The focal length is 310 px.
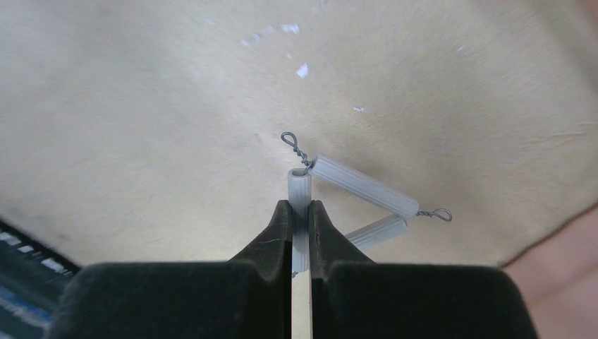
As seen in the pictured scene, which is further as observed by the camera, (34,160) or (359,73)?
(34,160)

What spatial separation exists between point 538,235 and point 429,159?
9.5 centimetres

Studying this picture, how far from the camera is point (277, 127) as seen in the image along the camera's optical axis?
178 mm

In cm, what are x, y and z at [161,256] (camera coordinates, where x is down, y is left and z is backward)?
(6.1, 10.8, -23.0)

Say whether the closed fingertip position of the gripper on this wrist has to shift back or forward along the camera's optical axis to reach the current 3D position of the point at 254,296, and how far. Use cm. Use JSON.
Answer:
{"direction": "back", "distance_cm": 10.9}

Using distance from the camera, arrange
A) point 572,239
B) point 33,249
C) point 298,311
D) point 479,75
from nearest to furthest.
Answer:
1. point 298,311
2. point 479,75
3. point 572,239
4. point 33,249

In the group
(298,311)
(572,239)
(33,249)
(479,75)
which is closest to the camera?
(298,311)

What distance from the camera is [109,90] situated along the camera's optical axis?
0.175 m

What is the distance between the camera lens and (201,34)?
0.520 feet

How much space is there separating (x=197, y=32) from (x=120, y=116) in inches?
2.80

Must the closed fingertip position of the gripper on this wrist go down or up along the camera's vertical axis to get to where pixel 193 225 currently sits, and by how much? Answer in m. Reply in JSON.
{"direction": "down", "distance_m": 0.021}

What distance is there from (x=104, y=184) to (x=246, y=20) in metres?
0.145

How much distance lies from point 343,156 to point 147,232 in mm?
152

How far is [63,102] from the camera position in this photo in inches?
7.08

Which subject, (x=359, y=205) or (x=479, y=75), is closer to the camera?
(x=479, y=75)

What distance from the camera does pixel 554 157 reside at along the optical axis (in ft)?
0.574

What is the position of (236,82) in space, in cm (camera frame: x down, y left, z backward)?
(-5.1, 3.7, -16.8)

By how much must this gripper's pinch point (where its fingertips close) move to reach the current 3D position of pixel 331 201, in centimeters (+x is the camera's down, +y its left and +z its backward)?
(0.2, -1.9, -4.7)

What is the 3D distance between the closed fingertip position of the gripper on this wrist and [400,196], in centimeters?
5.3

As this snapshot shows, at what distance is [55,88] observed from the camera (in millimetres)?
176

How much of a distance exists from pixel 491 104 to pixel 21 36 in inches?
10.13

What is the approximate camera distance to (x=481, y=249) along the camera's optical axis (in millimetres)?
207

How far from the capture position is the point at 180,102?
6.90 inches

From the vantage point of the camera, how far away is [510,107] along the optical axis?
0.539 feet

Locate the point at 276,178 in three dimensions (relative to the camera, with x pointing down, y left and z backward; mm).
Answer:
(2, 18, -193)

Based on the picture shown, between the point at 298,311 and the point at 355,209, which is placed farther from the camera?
the point at 355,209

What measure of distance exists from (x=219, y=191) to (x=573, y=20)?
210 millimetres
